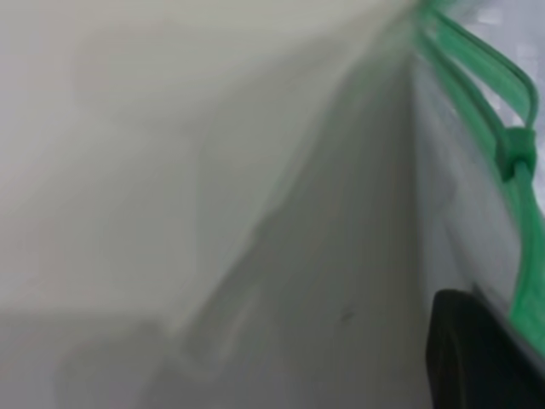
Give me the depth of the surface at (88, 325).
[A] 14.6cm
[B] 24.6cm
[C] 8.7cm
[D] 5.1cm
A
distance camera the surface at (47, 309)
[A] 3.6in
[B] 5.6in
B
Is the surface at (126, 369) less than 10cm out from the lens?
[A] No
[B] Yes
A
